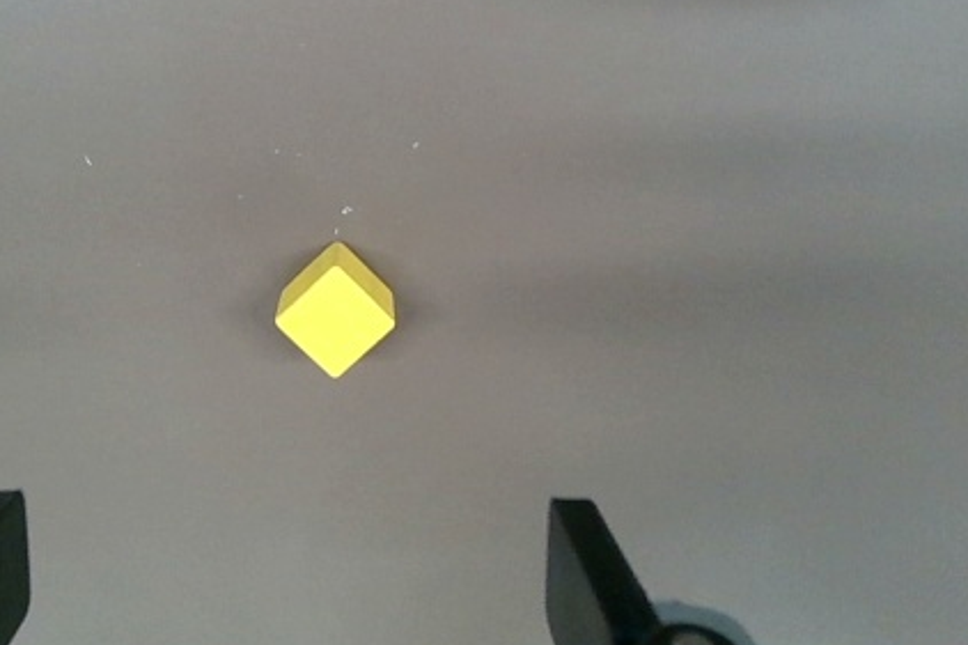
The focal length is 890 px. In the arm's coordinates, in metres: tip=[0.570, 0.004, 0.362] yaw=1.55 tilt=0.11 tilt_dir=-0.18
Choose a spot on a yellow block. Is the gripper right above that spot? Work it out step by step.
Yellow block: at (336, 308)
Going straight down, the gripper lands at: (340, 159)
Gap right in the image ≈ -0.002 m
Gap up in the image ≈ -0.073 m
Image right, in the arm's axes = (cos(yaw), sin(yaw)) = (cos(1.55), sin(1.55)) = (0.021, 1.000)
Image up, in the arm's axes = (-sin(yaw), cos(yaw)) = (-1.000, 0.021)
Move = gap right · image right + gap up · image up = -0.002 · (0.021, 1.000) + (-0.073) · (-1.000, 0.021) = (0.073, -0.004) m
New position = tip + move = (0.570, 0.004) + (0.073, -0.004) = (0.643, 0.000) m
Distance to move = √(0.073² + (-0.004)²) = 0.073 m
Lined up (within 0.02 m)? 0.073 ≥ 0.02, so no
